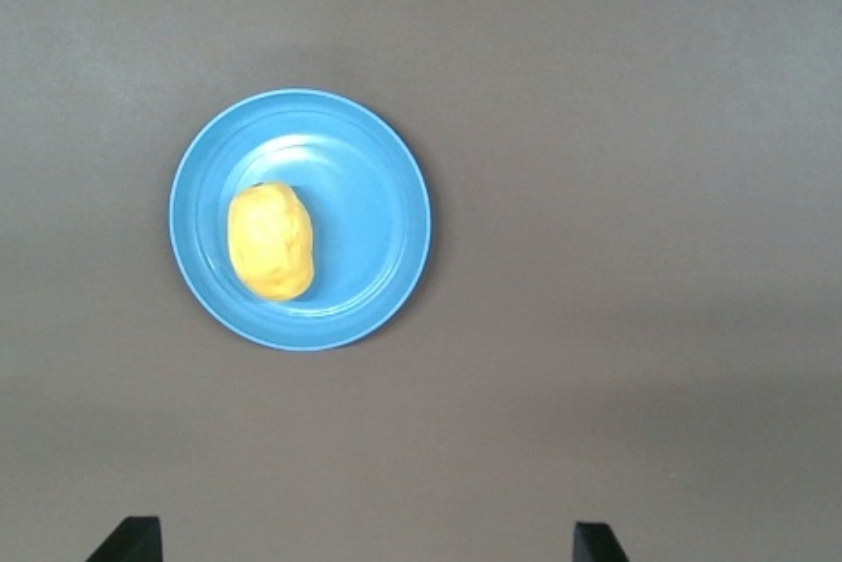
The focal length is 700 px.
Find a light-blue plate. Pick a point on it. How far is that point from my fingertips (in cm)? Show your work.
Where the fingertips would meet: at (374, 535), depth: about 16.4 cm
Light-blue plate: at (313, 141), depth: about 53.6 cm
Ahead = object depth - fingertip depth = 53.6 - 16.4 = 37.2 cm
Right of the fingertips: about -7.1 cm
Down from the fingertips: about -16.6 cm
Distance = sqrt(ahead^2 + right^2 + down^2) = sqrt(37.2^2 + (-7.1)^2 + (-16.6)^2) = 41.3 cm
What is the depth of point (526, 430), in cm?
57.5
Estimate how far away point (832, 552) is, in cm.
58.6
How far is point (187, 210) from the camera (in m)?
0.540
